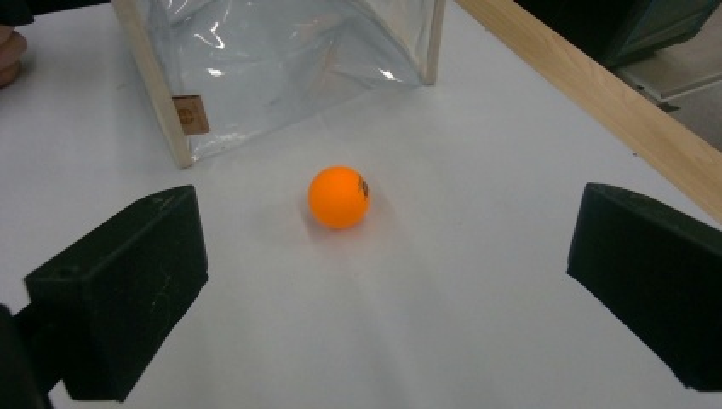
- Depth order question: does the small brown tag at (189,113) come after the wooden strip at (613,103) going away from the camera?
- No
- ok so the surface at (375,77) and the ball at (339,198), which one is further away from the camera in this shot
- The surface at (375,77)
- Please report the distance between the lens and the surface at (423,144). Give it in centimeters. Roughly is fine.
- Approx. 30 cm
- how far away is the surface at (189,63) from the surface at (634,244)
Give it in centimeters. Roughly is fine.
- Approx. 38 cm
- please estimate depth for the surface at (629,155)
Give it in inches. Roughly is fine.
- Approx. 12 in
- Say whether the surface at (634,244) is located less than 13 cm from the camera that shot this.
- Yes
